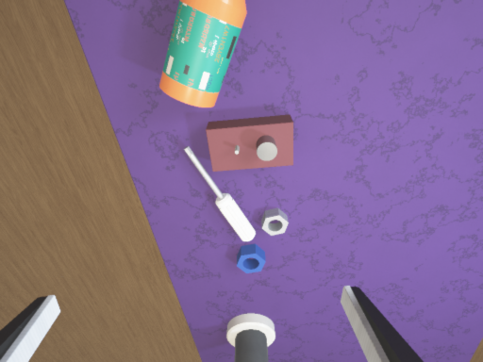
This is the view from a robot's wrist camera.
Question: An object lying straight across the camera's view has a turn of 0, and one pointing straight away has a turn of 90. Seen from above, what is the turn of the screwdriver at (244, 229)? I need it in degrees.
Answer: 61°

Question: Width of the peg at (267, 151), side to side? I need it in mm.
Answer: 21 mm

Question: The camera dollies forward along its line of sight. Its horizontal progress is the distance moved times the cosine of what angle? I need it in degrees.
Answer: 59°

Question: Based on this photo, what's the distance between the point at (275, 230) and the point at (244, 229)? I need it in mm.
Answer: 45 mm

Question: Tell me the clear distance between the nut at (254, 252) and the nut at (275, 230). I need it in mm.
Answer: 37 mm

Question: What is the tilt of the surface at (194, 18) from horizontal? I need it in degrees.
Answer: 19°

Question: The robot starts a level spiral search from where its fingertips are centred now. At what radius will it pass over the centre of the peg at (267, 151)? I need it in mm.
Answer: 53 mm

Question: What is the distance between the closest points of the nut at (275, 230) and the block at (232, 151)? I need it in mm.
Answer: 79 mm

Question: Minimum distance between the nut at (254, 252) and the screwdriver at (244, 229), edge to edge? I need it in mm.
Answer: 23 mm

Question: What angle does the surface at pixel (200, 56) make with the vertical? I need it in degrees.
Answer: 83°

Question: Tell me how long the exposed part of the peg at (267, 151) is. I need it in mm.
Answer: 20 mm

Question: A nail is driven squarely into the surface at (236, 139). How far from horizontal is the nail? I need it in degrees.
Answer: 90°

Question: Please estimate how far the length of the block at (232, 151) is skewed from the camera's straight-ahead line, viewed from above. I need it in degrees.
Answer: 84°

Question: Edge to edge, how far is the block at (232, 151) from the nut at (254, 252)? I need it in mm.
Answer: 143 mm

